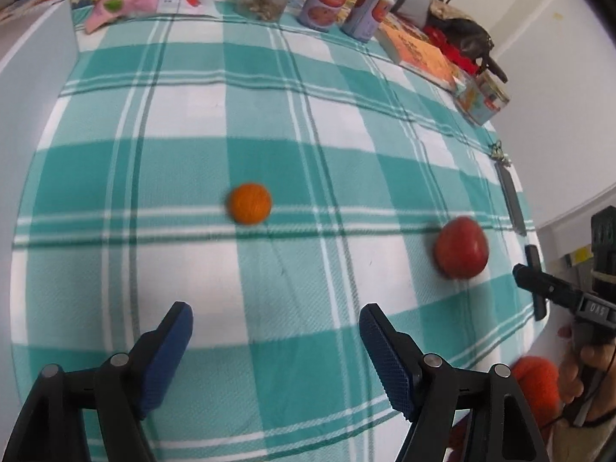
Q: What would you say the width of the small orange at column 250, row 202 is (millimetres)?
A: 33
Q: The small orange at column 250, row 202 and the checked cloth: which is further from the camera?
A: checked cloth
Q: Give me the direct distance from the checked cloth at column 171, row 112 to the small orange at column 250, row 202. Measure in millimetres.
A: 131
